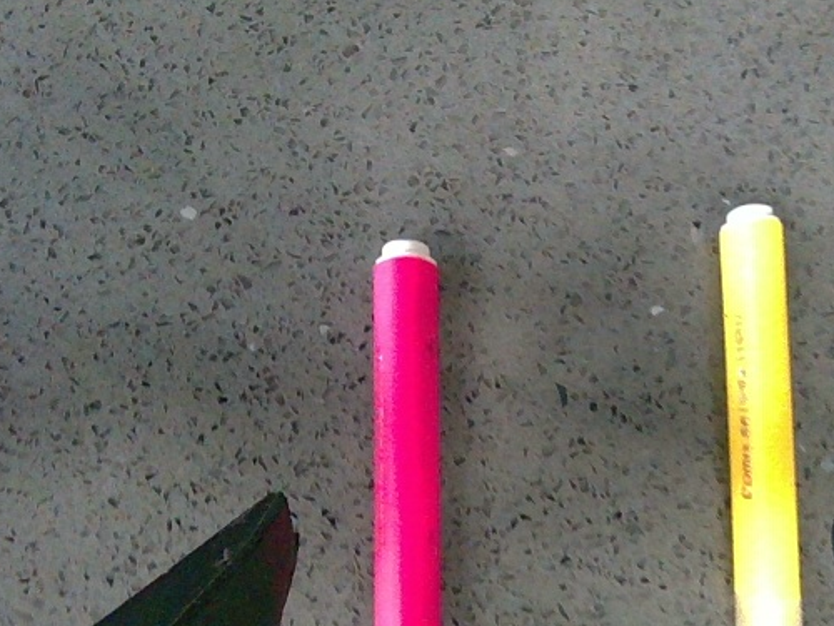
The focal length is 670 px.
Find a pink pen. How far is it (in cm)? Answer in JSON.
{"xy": [407, 601], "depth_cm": 14.7}
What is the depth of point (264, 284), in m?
0.168
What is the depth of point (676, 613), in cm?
15.9
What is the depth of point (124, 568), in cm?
15.6
